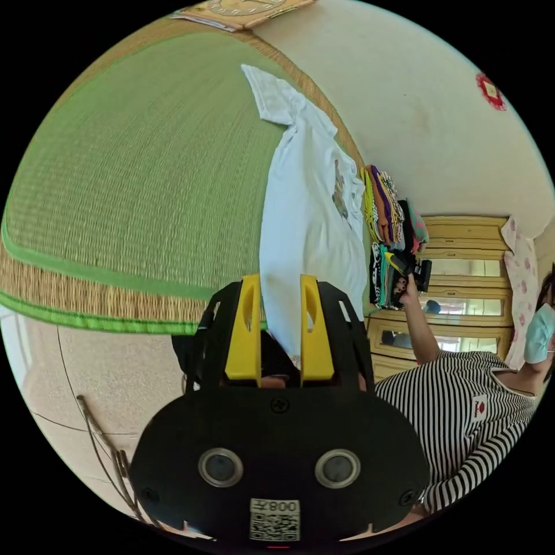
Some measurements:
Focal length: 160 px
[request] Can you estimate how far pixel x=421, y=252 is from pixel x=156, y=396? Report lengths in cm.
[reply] It comes to 227.7 centimetres.
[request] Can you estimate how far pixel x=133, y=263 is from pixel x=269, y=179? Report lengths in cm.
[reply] It comes to 23.9 centimetres.
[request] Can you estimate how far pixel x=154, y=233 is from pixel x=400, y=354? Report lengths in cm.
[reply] It comes to 195.0 centimetres.
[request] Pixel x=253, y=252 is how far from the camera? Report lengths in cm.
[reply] 23.3 centimetres.
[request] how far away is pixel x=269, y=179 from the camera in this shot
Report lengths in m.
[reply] About 0.247 metres from the camera.
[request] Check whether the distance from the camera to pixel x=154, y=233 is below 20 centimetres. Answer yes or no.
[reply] yes
